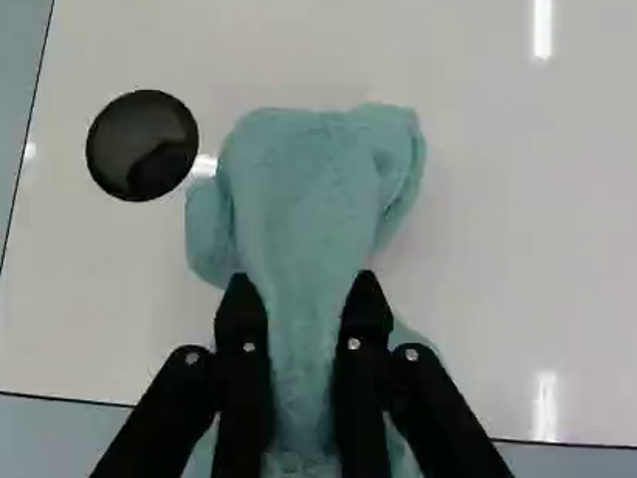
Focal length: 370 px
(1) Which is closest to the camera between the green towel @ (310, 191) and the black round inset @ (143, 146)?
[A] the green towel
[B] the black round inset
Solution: [A] the green towel
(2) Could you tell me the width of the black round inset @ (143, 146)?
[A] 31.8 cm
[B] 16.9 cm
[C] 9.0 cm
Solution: [C] 9.0 cm
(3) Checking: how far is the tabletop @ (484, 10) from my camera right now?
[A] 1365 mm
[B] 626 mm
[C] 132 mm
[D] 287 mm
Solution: [D] 287 mm
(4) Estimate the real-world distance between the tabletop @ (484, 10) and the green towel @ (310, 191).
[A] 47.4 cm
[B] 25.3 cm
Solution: [B] 25.3 cm
